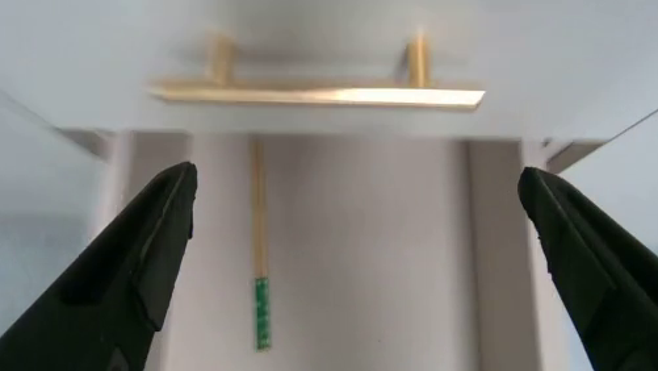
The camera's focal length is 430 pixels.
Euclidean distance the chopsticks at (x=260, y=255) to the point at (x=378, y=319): 14.2 centimeters
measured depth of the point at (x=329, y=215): 48.7 centimeters
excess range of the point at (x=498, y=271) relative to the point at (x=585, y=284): 32.1 centimeters
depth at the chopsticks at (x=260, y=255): 46.4 centimeters
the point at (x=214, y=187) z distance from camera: 47.8 centimeters
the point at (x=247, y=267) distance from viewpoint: 46.4 centimeters
